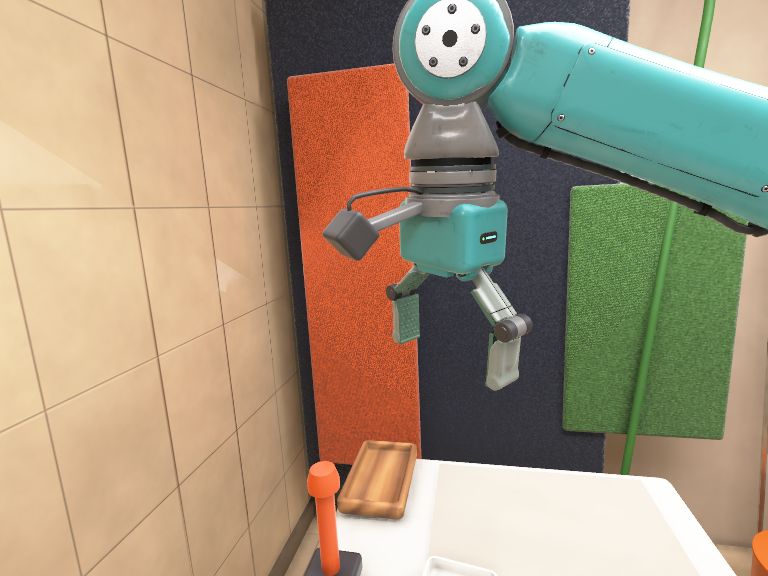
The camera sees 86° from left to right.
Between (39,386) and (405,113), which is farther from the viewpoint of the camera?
(405,113)

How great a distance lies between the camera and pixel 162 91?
1041 millimetres

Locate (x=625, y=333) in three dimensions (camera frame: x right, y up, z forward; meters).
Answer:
(0.794, -0.150, 1.357)

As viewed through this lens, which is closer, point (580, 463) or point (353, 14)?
point (353, 14)

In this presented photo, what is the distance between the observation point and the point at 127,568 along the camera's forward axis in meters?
0.924

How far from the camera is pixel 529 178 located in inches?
52.93

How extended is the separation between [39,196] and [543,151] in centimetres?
86.2

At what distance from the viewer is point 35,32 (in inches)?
29.07

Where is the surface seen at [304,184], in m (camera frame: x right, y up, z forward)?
(-0.270, 0.351, 1.400)

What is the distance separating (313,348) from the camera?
151.3 centimetres

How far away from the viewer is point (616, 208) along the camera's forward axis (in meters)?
1.291

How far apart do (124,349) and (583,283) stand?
1.316 metres

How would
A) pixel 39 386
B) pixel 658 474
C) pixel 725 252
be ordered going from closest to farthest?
pixel 39 386, pixel 725 252, pixel 658 474

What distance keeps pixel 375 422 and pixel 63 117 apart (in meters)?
1.244

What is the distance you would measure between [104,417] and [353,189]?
36.23 inches

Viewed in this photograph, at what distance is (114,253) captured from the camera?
89.7 cm

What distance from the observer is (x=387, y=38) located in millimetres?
1350

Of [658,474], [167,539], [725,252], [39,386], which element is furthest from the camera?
[658,474]

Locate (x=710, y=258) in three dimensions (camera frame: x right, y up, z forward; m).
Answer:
(1.001, 0.090, 1.265)

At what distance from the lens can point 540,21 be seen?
125.3 cm

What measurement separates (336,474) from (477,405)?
3.526 feet

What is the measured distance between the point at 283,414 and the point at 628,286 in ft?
4.446

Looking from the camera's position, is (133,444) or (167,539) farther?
(167,539)
